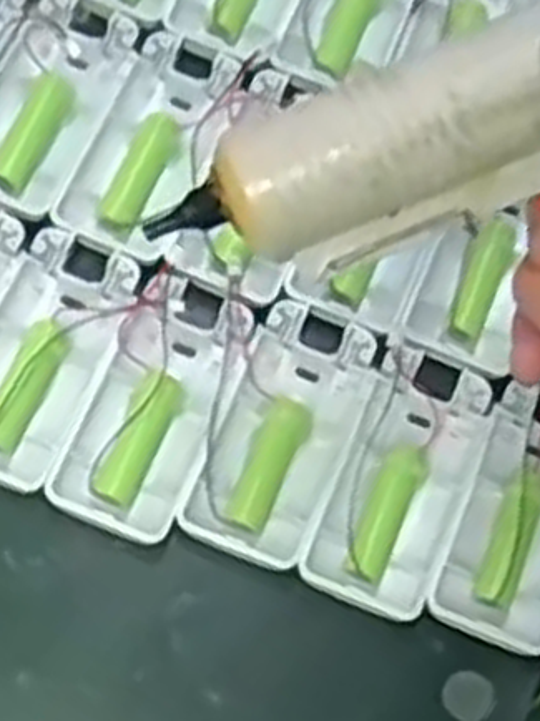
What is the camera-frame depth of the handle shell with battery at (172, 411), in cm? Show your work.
Edges: (233, 277), (111, 533)
Real size across the line of sight ≈ 10.1 cm
Apparent size = sqrt((233 - 111)^2 + (533 - 277)^2) = 284 px
Focal length ≈ 1300 px
Distance from the camera = focal length * real size / apparent size = 1300 * 10.1 / 284 = 46.2 cm
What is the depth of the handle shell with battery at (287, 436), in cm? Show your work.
Edges: (306, 305), (210, 546)
Real size across the line of sight ≈ 9.4 cm
Apparent size = sqrt((306 - 210)^2 + (546 - 305)^2) = 259 px
Distance from the camera = focal length * real size / apparent size = 1300 * 9.4 / 259 = 47.2 cm
